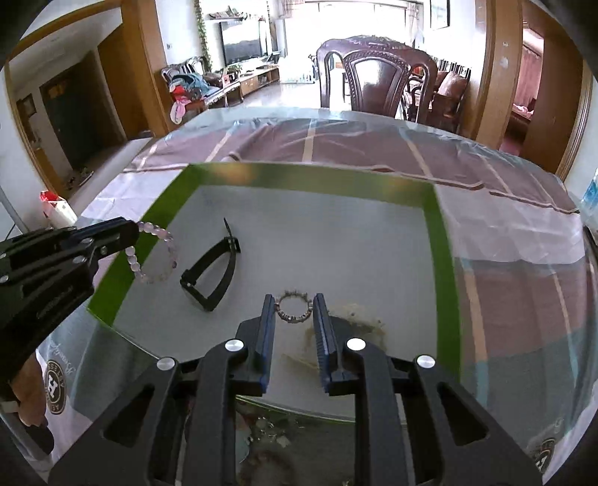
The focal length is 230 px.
[request] So how far away from us is the surface at column 390, row 184 in this picture? I need it in m.
[reply] 0.210
[request] which one closer to camera, the surface at column 443, row 293 or the surface at column 331, row 261?
[reply] surface at column 443, row 293
[request] what is distance of the surface at column 421, row 188 to the camera
I need it in m.
[reply] 0.201
[request] The surface at column 424, row 194 is how far from the camera? I need it in m.
[reply] 0.205
[request] Find the depth of the surface at column 386, row 398. I need it in m.
[reply] 0.050
[request] Camera-to-surface at column 102, row 241 range? I need it in m.
[reply] 0.104
[request] Give me the direct distance from the surface at column 331, row 261 to the surface at column 386, row 398. I need it in m.
[reply] 0.176
